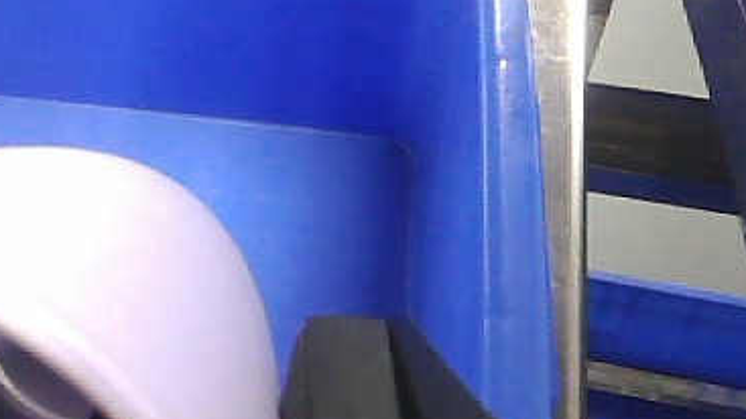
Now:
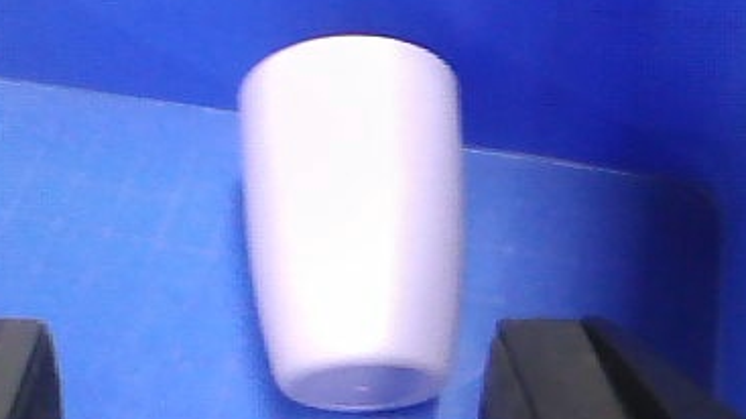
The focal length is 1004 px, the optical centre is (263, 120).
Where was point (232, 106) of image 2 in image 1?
[34, 94]
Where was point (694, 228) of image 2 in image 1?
[395, 173]
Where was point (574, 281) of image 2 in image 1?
[307, 217]
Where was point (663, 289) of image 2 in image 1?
[372, 218]
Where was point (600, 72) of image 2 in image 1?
[319, 53]
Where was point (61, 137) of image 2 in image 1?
out of view
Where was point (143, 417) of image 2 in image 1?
out of view
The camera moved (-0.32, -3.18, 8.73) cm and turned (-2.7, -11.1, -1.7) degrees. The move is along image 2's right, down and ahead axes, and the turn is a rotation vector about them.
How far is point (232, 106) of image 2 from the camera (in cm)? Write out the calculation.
Same point in image 1: (34, 94)
Lens distortion: small
With the camera's turn undone = (34, 94) rotated by (2.7, 11.1, 1.7) degrees = (234, 44)
Disparity in y = 44 - 106 = -62 px
Pixels from centre = 44 - 120 = -76 px
Depth = (focal length * move down - pixels from centre * move ahead) / disparity = (1004 * (-3.18) - (-76) * 8.73) / (-62) = (-3192.72 - (-663.48)) / (-62) = -2529.24 / (-62) = 40.8 cm
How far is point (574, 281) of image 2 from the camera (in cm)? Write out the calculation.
Same point in image 1: (307, 217)
Lens distortion: small
With the camera's turn undone = (307, 217) rotated by (2.7, 11.1, 1.7) degrees = (503, 176)
Disparity in y = 176 - 281 = -105 px
Pixels from centre = 176 - 120 = 56 px
Depth = (focal length * move down - pixels from centre * move ahead) / disparity = (1004 * (-3.18) - 56 * 8.73) / (-105) = (-3192.72 - 488.88) / (-105) = -3681.6 / (-105) = 35.1 cm
